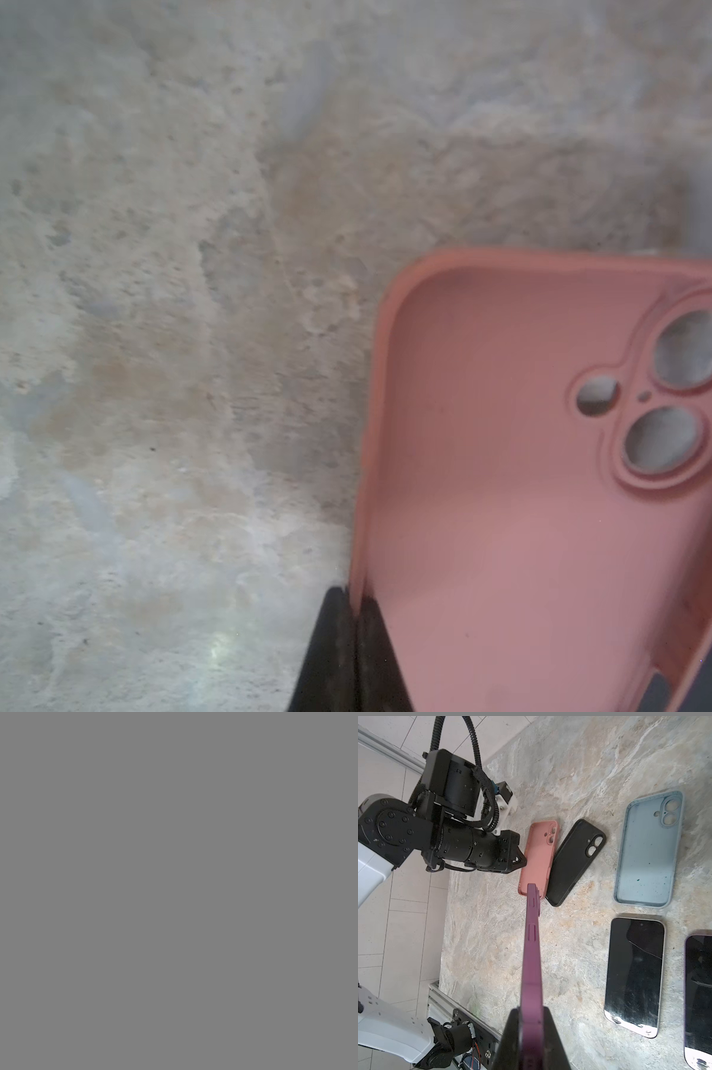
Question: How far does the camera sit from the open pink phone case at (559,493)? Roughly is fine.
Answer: 97 mm.

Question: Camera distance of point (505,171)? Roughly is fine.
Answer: 79 mm.

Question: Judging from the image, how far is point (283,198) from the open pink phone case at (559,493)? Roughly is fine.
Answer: 90 mm.

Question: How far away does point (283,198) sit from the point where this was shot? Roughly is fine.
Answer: 83 mm.

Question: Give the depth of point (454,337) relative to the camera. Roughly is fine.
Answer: 86 mm.

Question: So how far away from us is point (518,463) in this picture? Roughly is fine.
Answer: 95 mm.

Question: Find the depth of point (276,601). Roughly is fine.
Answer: 114 mm.

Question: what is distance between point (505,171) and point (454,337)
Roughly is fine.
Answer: 31 mm.

